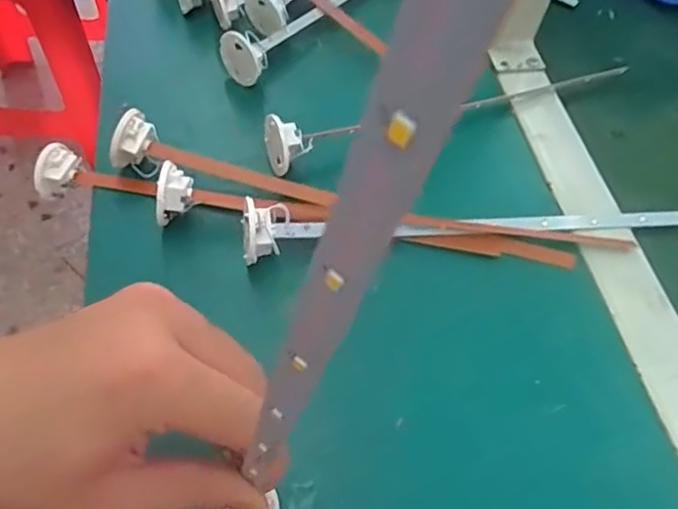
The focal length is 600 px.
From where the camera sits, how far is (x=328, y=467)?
11.57 inches

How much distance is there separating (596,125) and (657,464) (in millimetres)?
253

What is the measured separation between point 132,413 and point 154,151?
239mm

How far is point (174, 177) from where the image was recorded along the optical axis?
1.155ft

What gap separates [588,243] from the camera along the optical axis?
38.2 centimetres

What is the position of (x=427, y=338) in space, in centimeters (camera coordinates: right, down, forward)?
(4.9, 4.6, 33.7)

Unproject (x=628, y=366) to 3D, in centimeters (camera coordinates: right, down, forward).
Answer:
(16.0, 6.2, 34.1)

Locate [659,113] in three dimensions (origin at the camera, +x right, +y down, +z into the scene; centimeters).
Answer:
(24.7, -10.9, 47.7)

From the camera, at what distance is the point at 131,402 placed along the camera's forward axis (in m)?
0.175

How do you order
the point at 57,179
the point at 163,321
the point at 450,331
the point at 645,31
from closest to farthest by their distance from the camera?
1. the point at 163,321
2. the point at 450,331
3. the point at 57,179
4. the point at 645,31

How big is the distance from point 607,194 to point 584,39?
0.585 ft

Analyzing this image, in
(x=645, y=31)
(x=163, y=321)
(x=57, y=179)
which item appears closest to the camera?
(x=163, y=321)

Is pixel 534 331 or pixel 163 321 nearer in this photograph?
pixel 163 321

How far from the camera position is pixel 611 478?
0.306 m

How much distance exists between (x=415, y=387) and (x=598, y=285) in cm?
13.4

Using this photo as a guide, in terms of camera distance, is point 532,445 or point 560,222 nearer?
point 532,445

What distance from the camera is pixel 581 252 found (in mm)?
379

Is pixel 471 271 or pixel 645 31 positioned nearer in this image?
pixel 471 271

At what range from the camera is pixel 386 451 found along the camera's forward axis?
0.987 feet

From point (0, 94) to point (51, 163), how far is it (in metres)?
1.421

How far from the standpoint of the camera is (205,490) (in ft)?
0.687

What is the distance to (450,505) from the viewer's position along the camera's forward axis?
289 mm
